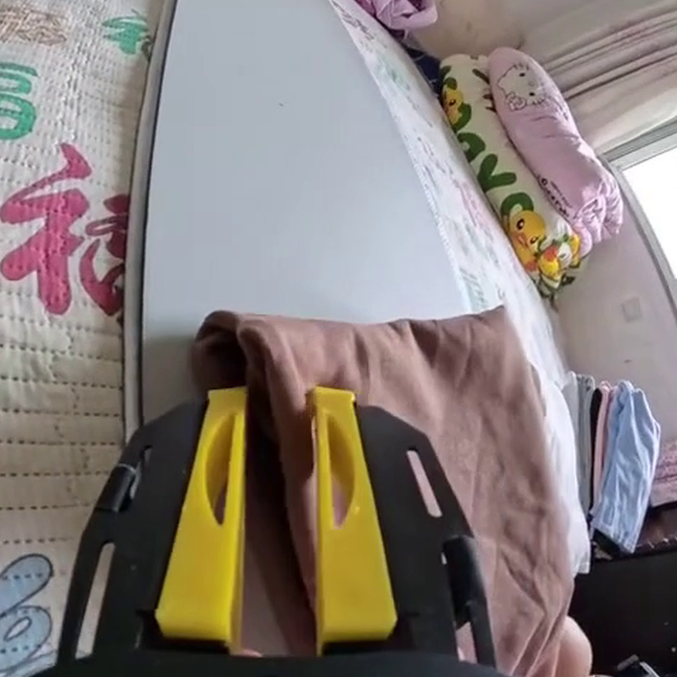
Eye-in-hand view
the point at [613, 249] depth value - 1699 millimeters
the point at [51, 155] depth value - 189 millimeters
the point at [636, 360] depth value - 1586 millimeters
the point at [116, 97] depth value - 254 millimeters
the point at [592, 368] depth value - 1705 millimeters
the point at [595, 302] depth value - 1742 millimeters
